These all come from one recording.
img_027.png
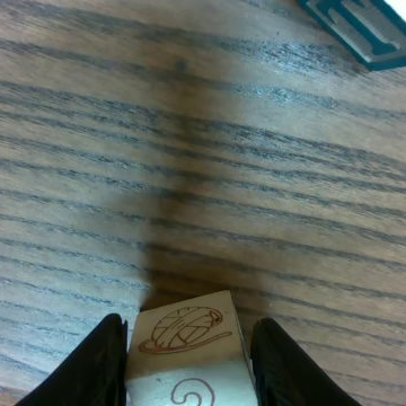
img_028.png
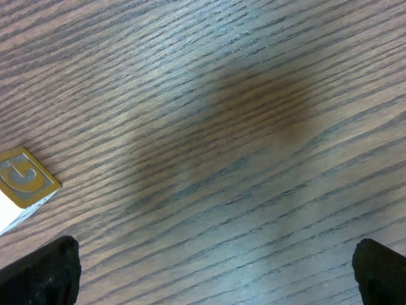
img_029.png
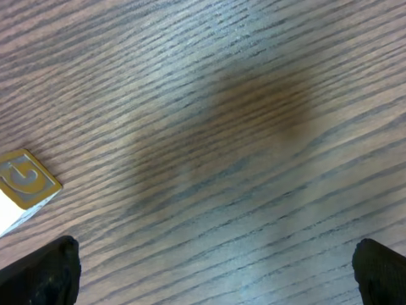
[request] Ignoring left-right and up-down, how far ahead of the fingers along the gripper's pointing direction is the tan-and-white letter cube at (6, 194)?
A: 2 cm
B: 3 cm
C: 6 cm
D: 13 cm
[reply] B
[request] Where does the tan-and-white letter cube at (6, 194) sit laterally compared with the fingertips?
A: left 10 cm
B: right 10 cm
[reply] A
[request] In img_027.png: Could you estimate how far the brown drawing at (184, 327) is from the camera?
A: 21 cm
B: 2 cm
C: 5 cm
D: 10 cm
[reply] D
